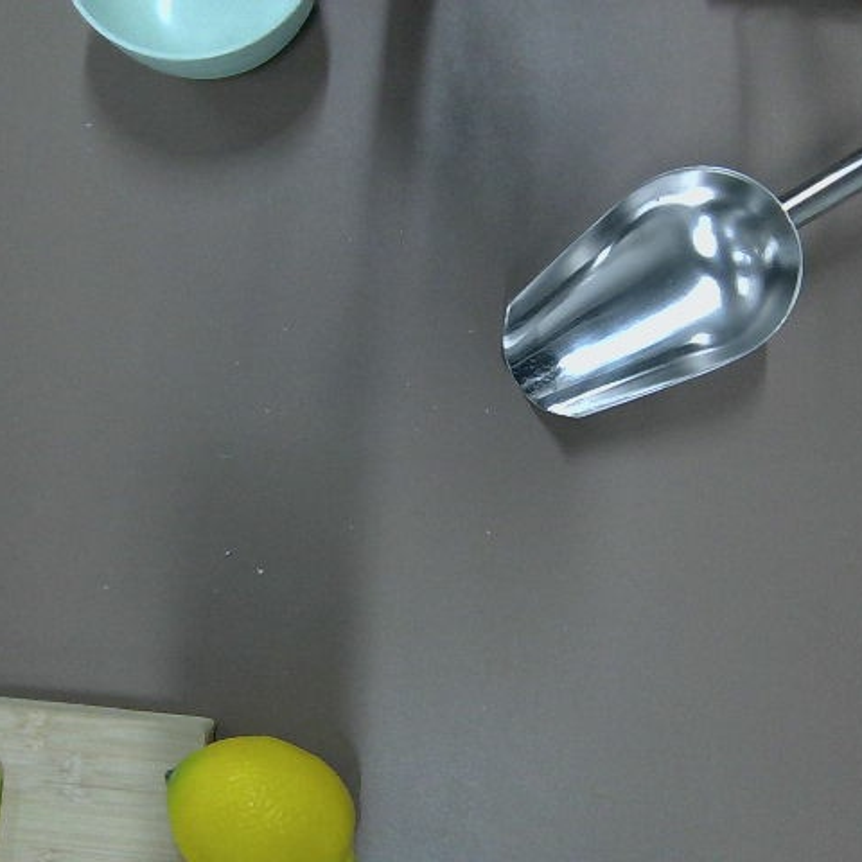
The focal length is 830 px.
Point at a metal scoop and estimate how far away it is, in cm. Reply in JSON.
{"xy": [683, 279], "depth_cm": 40.5}
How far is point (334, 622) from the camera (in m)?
0.419
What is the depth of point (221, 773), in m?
0.362
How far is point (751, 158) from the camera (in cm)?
44.4
